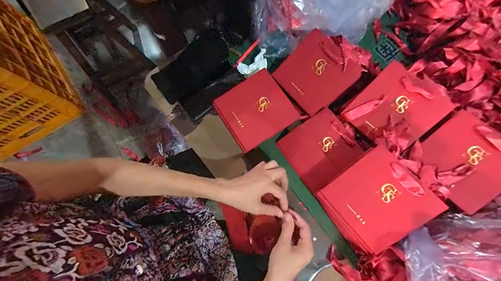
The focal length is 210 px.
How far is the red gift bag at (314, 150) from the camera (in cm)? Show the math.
Endpoints: (293, 169), (348, 129)
Real size ≈ 15.2 cm
Size in pixels = √((348 − 293)² + (169 − 129)²) = 68 px
Distance from the camera = focal length × real size ÷ size in pixels = 210 × 15.2 ÷ 68 = 46.9 cm
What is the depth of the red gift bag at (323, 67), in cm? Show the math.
Endpoints: (290, 96), (340, 47)
Real size ≈ 15.8 cm
Size in pixels = √((340 − 290)² + (96 − 47)²) = 70 px
Distance from the camera = focal length × real size ÷ size in pixels = 210 × 15.8 ÷ 70 = 47.4 cm
